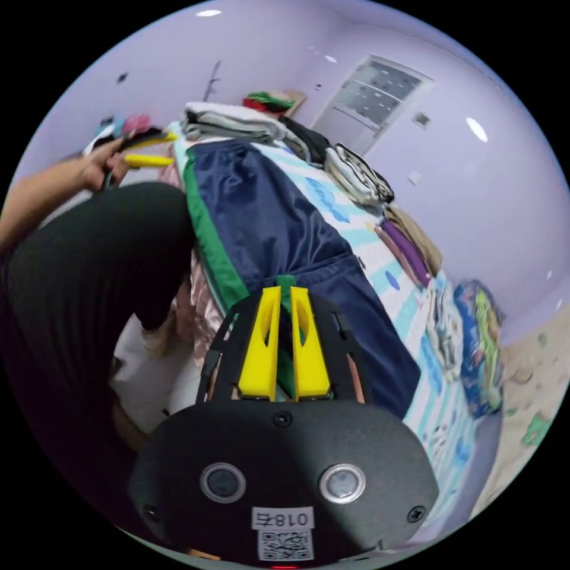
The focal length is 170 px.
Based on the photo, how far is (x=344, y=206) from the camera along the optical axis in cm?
67.9

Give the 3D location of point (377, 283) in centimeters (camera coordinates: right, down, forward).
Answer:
(30.1, -2.3, 50.4)

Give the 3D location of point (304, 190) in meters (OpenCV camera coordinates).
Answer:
(0.069, -0.378, 0.566)

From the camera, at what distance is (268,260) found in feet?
1.03

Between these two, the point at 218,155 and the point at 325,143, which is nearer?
the point at 218,155

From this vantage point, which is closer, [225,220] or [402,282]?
[225,220]

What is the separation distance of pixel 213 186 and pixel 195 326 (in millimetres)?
604

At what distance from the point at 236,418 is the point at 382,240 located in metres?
0.87

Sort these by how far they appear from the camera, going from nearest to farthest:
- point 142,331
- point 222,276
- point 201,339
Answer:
point 222,276
point 142,331
point 201,339

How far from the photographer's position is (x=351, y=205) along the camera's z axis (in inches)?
28.91

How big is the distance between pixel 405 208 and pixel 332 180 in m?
1.25

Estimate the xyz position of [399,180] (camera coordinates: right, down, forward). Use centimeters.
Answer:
(122.8, -119.4, 133.3)

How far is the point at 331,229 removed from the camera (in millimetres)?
394

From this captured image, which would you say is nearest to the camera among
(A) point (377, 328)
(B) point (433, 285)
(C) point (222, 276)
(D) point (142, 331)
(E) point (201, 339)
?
(C) point (222, 276)

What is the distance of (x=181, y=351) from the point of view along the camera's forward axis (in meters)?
0.72

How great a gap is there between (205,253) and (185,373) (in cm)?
70.7

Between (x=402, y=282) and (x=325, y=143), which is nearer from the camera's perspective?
(x=402, y=282)

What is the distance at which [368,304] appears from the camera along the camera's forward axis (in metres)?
0.36

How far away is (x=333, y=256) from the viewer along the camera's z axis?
38.3 cm

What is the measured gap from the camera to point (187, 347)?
29.31 inches

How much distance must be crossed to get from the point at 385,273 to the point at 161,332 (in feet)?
3.17

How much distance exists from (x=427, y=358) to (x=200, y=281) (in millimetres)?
796

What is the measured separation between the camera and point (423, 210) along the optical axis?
1275 millimetres
